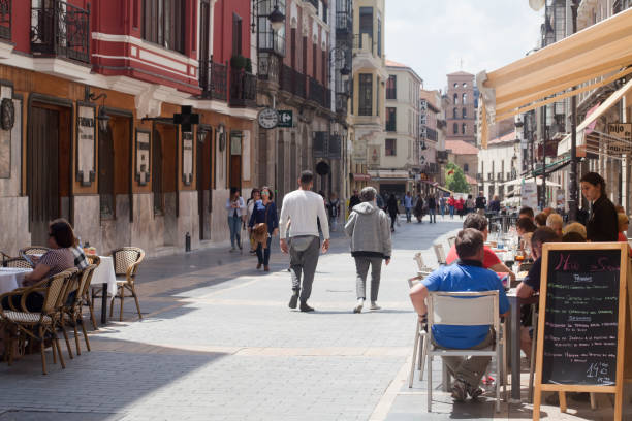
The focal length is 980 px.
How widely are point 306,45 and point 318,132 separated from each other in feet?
12.8

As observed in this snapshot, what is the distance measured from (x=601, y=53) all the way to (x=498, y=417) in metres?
2.99

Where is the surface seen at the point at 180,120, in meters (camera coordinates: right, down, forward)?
(-3.15, -2.10, 22.77)

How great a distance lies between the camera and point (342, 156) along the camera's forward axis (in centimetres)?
5353

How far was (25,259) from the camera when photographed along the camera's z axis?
451 inches

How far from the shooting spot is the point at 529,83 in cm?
798

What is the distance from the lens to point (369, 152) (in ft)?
207

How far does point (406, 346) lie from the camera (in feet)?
34.3

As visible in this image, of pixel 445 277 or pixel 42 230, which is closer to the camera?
pixel 445 277

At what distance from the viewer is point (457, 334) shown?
7316 millimetres

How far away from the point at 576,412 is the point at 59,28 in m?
13.5

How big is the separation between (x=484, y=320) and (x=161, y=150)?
64.3ft

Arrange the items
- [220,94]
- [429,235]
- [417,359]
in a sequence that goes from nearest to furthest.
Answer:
[417,359]
[220,94]
[429,235]

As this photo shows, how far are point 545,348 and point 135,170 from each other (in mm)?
17335

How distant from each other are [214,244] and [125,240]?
6451 mm

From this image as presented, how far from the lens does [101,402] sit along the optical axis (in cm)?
764

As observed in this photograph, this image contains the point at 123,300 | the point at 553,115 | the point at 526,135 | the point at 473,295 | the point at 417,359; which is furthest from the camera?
the point at 526,135

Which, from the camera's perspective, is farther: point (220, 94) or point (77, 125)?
point (220, 94)

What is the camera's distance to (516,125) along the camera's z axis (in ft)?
244

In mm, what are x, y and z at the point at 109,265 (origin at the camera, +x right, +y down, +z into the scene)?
(-2505, 672, 11922)

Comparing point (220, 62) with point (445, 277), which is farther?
point (220, 62)

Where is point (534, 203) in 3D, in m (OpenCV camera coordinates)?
(7.35, -0.23, 33.00)

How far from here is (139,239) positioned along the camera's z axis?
23203 millimetres
